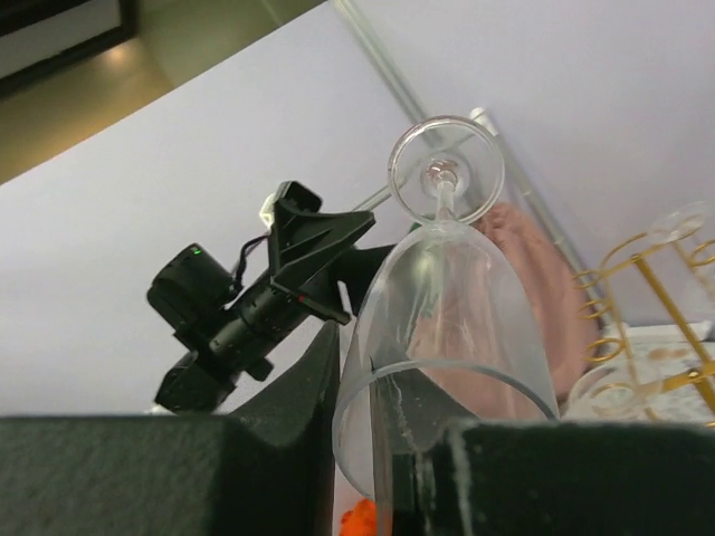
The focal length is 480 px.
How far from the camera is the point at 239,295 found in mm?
450

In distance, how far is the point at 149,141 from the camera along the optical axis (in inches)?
34.82

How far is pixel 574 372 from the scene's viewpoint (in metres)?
0.93

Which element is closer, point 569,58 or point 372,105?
point 569,58

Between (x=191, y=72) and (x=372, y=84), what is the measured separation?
67.91 inches

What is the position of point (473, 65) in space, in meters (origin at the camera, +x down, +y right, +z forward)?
(-0.376, 0.214, 0.895)

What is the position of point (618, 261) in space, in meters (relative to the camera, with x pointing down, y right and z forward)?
(-0.012, 0.497, 0.913)

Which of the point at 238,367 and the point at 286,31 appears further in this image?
the point at 286,31

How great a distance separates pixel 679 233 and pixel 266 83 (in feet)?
2.57

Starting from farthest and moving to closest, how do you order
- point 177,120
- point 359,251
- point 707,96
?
point 177,120 → point 707,96 → point 359,251

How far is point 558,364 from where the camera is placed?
2.981 ft

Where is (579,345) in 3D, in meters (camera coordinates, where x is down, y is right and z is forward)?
(0.151, 0.431, 0.933)

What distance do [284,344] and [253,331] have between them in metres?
0.50

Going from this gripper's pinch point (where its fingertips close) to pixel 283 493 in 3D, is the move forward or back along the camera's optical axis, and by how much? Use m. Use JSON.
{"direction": "back", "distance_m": 0.101}

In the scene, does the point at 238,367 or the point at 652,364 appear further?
the point at 652,364

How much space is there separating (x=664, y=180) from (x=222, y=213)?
2.466 ft

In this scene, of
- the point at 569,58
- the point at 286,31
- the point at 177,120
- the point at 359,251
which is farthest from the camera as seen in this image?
the point at 286,31

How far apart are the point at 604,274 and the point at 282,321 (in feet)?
2.50

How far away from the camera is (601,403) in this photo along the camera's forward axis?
1.203 feet

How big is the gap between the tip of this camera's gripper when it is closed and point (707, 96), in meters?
0.72

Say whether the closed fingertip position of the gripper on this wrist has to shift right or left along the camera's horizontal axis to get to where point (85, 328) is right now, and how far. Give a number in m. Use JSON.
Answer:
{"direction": "left", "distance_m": 0.456}

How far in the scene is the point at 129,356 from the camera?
32.38 inches

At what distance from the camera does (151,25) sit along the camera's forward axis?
238.4 cm

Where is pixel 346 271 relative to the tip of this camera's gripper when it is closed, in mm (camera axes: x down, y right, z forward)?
(-17, -9, 263)

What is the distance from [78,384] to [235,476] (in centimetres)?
90.0

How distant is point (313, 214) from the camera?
15.28 inches

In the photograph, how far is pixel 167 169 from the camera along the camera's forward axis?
0.89 meters
